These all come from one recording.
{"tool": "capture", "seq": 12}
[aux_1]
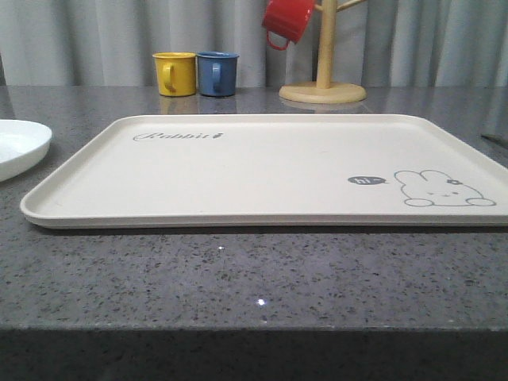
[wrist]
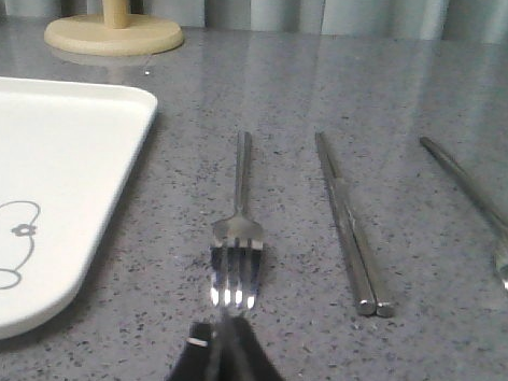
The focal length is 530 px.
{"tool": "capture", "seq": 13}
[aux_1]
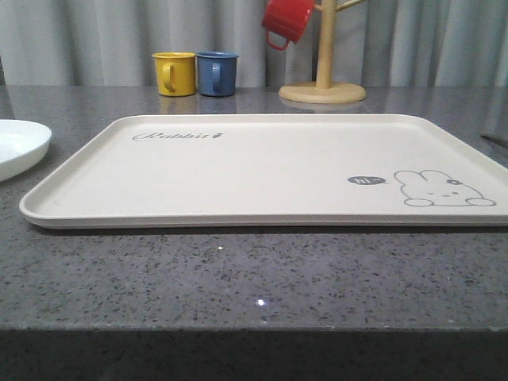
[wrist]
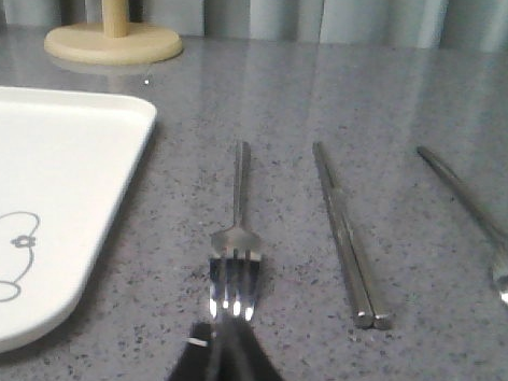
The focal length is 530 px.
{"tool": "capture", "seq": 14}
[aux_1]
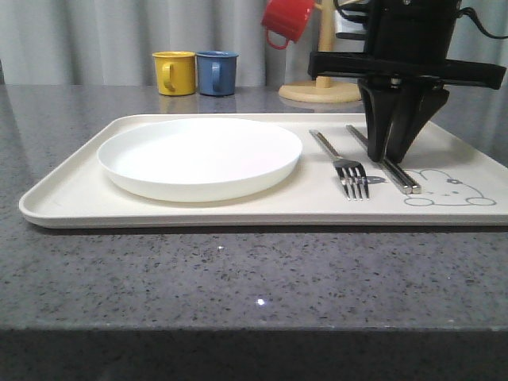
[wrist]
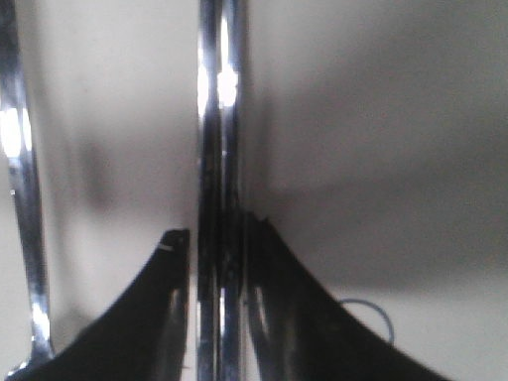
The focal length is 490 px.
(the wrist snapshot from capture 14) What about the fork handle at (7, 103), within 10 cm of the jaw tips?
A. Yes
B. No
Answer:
A
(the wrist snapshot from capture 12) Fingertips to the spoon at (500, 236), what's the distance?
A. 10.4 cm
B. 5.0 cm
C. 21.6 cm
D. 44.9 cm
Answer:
C
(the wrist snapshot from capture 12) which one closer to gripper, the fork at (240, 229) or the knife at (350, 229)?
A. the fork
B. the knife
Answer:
A
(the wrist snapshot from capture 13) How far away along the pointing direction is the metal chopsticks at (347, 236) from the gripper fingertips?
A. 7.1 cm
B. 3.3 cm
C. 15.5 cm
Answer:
C
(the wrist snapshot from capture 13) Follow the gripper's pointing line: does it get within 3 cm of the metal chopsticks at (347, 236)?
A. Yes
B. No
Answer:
B
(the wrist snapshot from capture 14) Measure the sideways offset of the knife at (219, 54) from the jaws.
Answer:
0.1 cm left
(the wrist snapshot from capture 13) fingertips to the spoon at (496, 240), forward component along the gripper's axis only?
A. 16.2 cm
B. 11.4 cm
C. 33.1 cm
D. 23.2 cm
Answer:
A
